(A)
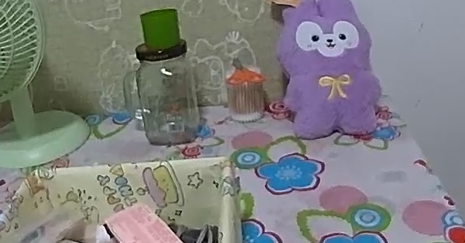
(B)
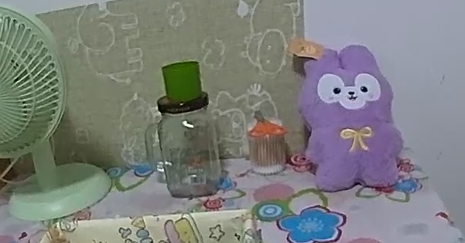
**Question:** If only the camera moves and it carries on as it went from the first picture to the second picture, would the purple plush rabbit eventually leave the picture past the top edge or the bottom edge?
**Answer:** the bottom edge

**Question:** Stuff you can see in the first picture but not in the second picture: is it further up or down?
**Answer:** down

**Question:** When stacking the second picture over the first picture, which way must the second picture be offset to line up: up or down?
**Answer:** up

